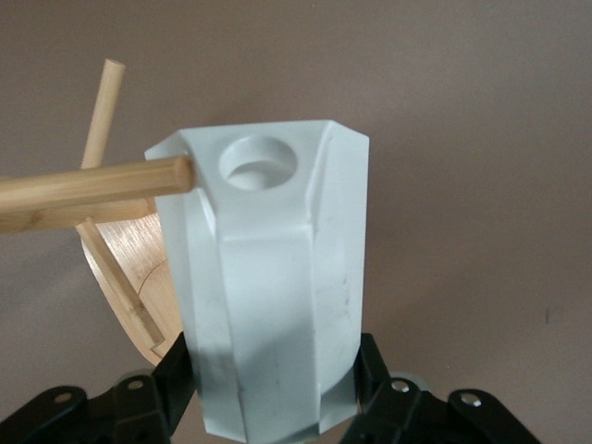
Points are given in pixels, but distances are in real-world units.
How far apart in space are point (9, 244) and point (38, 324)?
0.081m

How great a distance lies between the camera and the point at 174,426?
122mm

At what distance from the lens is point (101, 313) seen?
356 millimetres

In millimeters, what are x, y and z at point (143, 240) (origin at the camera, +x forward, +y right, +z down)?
(350, -152, 15)

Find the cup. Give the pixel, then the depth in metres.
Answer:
(270, 278), 0.102 metres

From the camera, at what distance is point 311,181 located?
0.105 metres

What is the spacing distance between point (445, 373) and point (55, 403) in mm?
427

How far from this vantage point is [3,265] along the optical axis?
1.112 ft

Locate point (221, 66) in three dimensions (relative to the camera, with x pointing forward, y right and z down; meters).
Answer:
(0.366, -0.079, -0.164)

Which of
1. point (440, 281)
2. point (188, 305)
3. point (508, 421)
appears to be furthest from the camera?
point (440, 281)

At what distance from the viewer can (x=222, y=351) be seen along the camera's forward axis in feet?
0.382

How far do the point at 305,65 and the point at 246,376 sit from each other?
13.62 inches

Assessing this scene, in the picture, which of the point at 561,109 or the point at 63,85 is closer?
the point at 63,85

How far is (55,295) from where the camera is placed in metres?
0.348

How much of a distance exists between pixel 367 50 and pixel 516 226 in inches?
10.80

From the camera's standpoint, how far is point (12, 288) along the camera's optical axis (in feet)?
1.120

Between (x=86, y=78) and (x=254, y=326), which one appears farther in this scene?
(x=86, y=78)

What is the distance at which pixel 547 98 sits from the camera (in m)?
0.434
